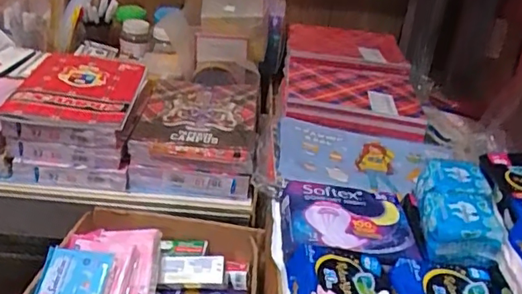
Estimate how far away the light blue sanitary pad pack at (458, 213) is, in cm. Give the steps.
Opposite edges: (458, 160), (458, 264)
True size ≈ 12.9 cm
Apparent size = 264 - 160 = 104 px
Focal length ≈ 530 px
Distance from the camera = focal length × true size / apparent size = 530 × 12.9 / 104 = 65.7 cm
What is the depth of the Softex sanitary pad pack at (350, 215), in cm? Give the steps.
Opposite edges: (281, 215), (409, 226)
True size ≈ 16.3 cm
Apparent size = √((409 - 281)² + (226 - 215)²) = 128 px
Distance from the camera = focal length × true size / apparent size = 530 × 16.3 / 128 = 67.5 cm
